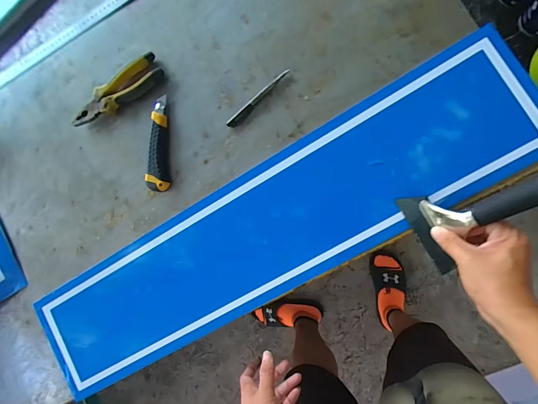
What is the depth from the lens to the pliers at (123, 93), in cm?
57.1
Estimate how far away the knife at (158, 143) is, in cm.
55.8
